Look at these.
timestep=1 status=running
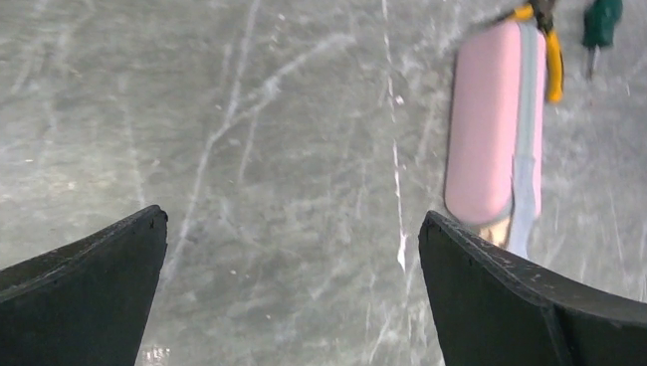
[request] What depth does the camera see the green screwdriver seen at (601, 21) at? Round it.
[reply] I'd estimate 48 centimetres.
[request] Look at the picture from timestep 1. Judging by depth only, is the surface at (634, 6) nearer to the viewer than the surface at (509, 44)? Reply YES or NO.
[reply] NO
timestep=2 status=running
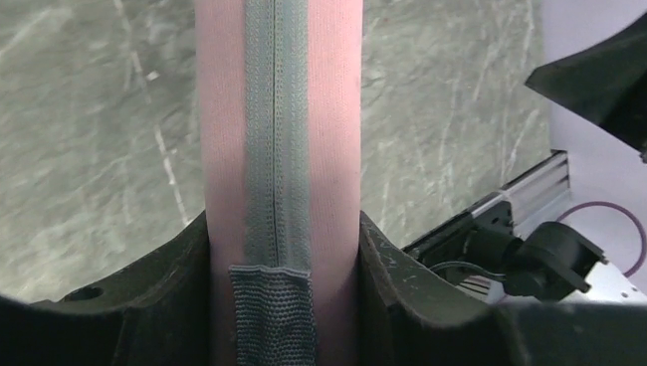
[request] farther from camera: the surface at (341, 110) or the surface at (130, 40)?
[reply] the surface at (130, 40)
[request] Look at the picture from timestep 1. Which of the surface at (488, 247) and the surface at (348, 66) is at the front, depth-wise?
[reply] The surface at (488, 247) is the nearer one.
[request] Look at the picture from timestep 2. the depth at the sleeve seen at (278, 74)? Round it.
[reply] I'd estimate 9 centimetres.
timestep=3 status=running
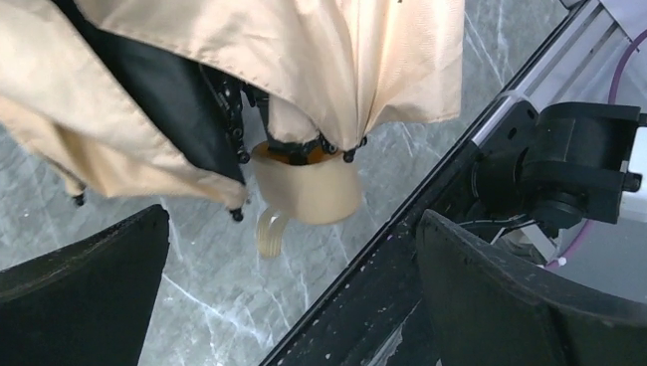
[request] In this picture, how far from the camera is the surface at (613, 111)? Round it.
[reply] That's 31 centimetres.
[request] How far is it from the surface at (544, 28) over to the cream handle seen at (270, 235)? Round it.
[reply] Around 39 centimetres, point to point.
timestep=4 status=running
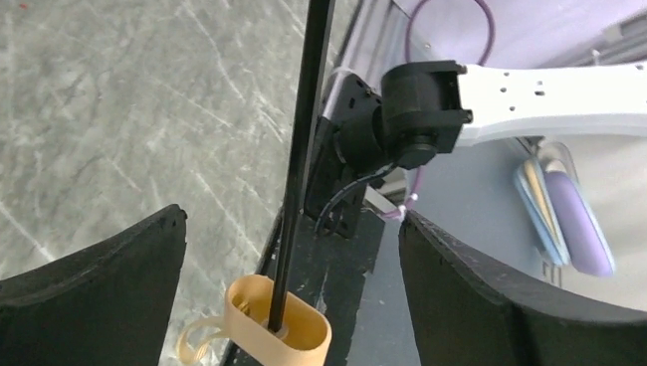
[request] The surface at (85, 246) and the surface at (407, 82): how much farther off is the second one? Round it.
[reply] Something like 8 centimetres.
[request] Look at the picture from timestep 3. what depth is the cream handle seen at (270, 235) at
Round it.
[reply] It's about 36 centimetres away.
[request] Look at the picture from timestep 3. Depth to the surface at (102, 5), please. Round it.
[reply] It's about 9 centimetres away.
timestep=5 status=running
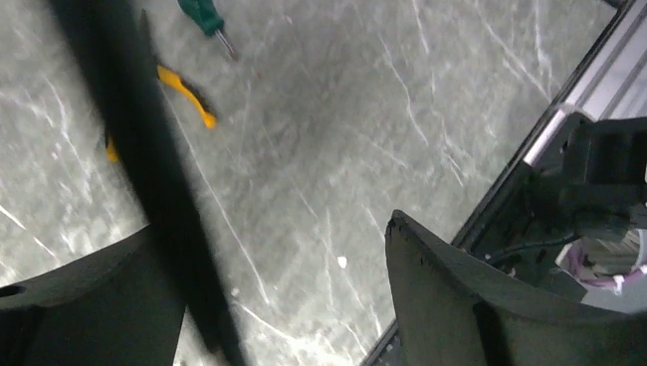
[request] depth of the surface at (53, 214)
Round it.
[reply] Maybe 41 centimetres.
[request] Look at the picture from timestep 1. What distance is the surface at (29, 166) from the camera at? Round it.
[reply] 28 centimetres from the camera.
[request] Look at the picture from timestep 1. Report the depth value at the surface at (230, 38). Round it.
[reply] That's 33 centimetres.
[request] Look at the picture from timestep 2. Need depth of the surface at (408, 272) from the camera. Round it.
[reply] Maybe 9 centimetres.
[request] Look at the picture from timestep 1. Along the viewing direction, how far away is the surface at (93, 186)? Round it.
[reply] Around 29 centimetres.
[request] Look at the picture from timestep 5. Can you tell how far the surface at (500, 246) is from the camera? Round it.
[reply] Around 43 centimetres.
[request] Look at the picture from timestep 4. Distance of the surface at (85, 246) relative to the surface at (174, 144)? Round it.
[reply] I'd say 11 centimetres.
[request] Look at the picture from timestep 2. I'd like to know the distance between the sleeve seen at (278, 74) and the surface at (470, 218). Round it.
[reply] They're about 54 centimetres apart.
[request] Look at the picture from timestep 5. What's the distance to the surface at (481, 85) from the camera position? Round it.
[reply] It's 47 centimetres away.
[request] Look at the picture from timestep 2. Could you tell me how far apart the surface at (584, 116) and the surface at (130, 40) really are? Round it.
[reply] I'd say 33 centimetres.
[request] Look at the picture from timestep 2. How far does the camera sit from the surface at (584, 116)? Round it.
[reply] Its depth is about 29 centimetres.
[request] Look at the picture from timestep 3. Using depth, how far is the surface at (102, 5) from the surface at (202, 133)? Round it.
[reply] Best guess: 4 centimetres.
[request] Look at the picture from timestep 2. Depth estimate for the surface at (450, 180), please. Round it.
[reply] The camera is 56 centimetres from the surface at (450, 180).
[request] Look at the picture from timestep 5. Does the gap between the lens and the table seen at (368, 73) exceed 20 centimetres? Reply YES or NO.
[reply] YES
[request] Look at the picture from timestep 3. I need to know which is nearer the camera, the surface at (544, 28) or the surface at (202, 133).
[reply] The surface at (202, 133) is the nearer one.
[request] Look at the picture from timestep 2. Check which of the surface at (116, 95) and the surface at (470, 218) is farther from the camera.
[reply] The more distant is the surface at (470, 218).
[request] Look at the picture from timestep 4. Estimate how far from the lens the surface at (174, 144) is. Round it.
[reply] Around 36 centimetres.
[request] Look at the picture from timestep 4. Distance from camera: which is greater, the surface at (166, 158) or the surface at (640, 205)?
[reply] Probably the surface at (640, 205).
